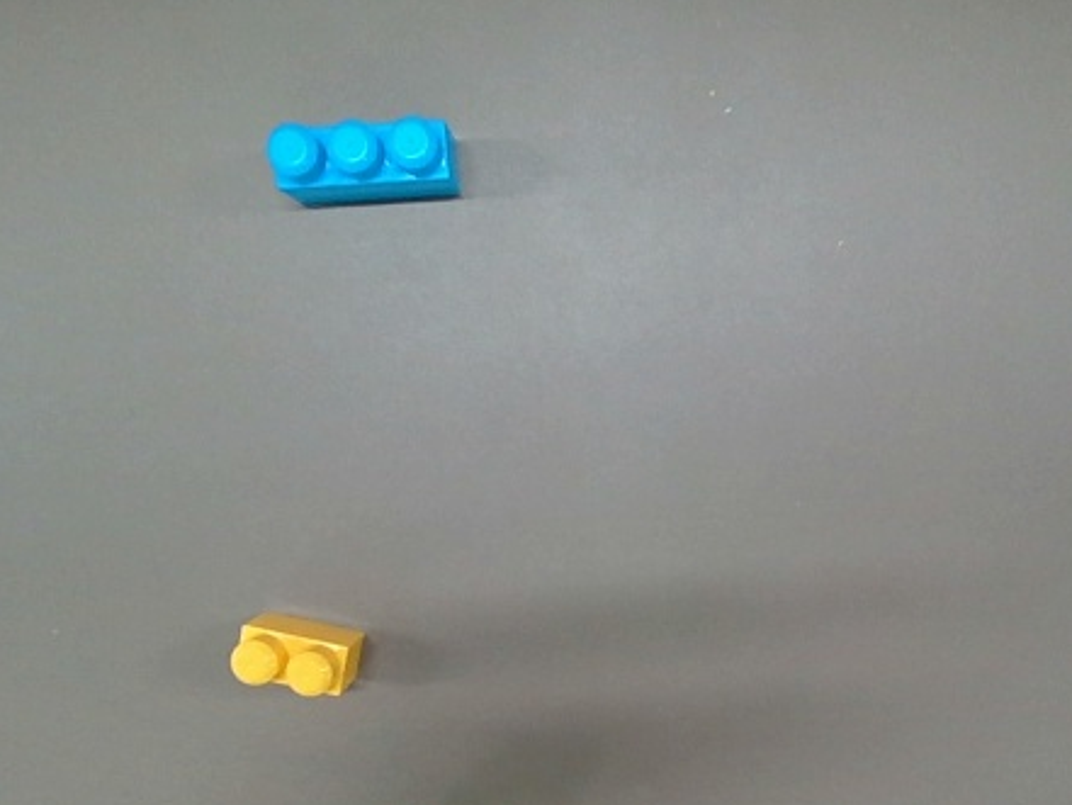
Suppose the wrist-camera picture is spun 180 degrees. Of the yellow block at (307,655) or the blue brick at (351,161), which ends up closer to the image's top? the yellow block
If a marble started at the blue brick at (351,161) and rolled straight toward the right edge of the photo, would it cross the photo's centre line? yes
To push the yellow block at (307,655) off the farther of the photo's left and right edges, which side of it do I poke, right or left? left
